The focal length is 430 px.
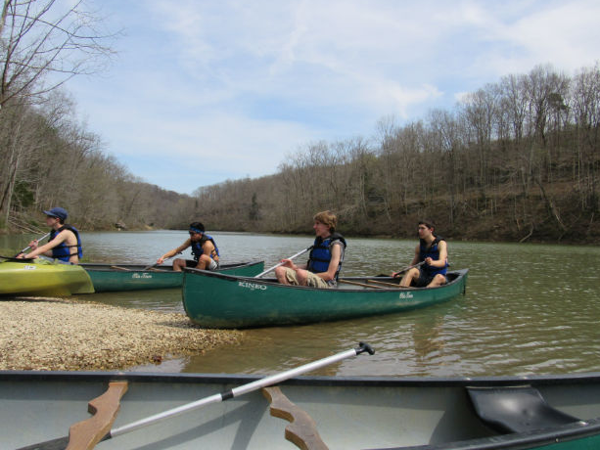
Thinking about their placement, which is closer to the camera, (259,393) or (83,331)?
(259,393)

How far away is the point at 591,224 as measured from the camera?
37107 mm

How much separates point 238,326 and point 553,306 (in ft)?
24.0

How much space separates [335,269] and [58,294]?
19.5 feet

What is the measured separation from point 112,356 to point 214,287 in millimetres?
1797

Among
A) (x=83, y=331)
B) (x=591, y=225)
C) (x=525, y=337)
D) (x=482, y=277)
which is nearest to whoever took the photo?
(x=83, y=331)

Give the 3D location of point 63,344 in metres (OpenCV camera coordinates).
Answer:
(-2.99, 1.51, 5.44)

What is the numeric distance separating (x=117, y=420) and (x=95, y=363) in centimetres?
229

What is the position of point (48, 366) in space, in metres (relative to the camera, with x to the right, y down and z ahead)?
(-2.78, 1.56, 4.76)

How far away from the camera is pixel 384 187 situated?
211 feet

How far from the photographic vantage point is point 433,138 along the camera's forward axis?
63317 mm

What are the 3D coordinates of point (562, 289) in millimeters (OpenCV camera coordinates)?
(7581, 1852, 12232)

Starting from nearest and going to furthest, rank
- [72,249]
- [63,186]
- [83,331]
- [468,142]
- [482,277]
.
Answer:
[83,331] < [72,249] < [482,277] < [63,186] < [468,142]

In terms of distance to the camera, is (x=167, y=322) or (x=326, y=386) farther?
(x=167, y=322)

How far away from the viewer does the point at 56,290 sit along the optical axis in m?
8.86

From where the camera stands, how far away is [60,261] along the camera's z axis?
9.09 m

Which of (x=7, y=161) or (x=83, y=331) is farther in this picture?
(x=7, y=161)

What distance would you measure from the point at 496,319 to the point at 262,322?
475 cm

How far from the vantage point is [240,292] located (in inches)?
265

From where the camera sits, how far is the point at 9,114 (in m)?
30.0

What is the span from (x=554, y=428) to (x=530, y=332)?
19.3 feet

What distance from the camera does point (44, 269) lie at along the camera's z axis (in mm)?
8481

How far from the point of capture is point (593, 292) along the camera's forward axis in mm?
11702
